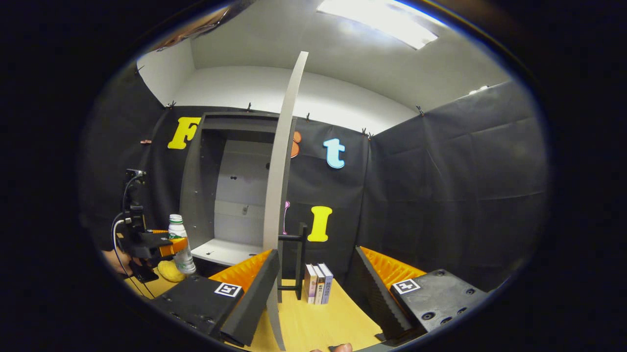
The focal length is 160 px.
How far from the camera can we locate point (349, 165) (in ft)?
4.463

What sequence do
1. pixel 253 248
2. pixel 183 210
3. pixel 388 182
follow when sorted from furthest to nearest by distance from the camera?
pixel 388 182
pixel 253 248
pixel 183 210

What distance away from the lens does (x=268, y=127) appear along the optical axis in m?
0.659

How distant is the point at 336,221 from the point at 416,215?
63.6 cm

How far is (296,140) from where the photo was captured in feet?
3.865

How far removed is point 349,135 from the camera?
140.8 centimetres

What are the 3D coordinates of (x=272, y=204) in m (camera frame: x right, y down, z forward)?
(-0.047, 0.031, 0.167)

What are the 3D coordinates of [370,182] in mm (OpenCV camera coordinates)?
(497, 24, 1345)

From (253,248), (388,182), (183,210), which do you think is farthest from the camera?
(388,182)

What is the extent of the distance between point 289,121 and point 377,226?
121.1 centimetres

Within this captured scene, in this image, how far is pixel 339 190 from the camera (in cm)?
128.6

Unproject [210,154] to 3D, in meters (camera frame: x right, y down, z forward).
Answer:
(-0.571, -0.160, 0.720)

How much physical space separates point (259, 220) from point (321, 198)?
511 millimetres

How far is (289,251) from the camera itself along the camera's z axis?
3.415ft

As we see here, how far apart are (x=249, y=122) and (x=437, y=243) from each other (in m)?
1.220

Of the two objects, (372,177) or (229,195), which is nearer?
(229,195)

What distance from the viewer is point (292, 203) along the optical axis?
111.1 cm

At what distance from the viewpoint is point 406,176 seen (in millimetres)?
970

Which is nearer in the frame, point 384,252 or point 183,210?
point 183,210

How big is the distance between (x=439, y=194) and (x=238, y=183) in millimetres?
1221

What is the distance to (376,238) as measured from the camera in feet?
3.637

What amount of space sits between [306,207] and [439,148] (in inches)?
40.31

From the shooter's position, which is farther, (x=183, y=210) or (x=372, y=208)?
(x=372, y=208)
